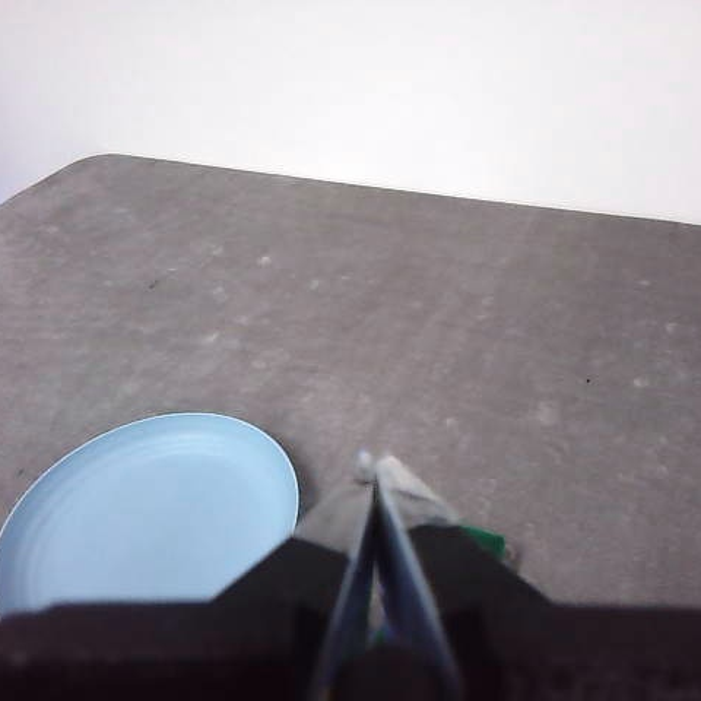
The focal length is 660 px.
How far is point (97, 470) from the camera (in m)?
0.49
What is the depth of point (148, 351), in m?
0.63
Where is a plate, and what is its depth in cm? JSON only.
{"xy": [145, 511], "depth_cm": 47.2}
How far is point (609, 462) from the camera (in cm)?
48.1
